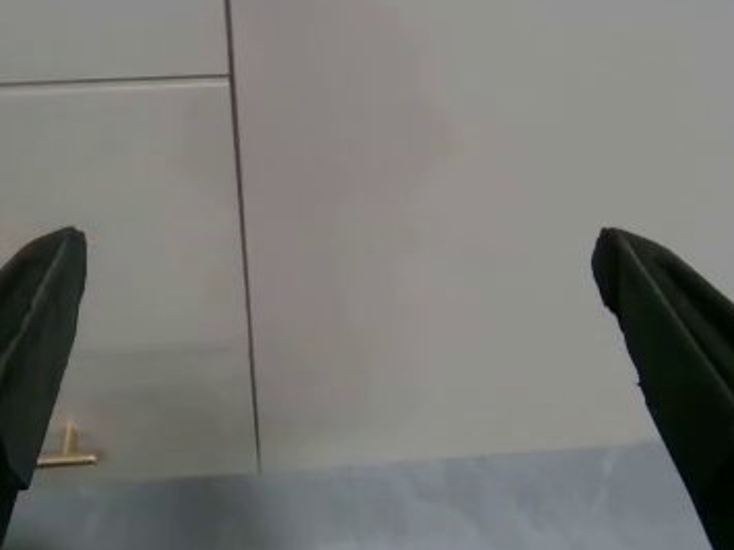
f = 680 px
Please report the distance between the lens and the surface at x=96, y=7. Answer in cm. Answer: 29.8 cm
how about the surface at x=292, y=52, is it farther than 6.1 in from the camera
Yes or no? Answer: yes
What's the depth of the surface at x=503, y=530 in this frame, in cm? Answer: 75.2 cm
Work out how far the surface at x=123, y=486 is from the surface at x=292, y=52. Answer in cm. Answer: 58.3 cm
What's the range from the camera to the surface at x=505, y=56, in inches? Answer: 14.8 in
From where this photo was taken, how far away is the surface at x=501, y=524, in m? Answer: 0.756 m
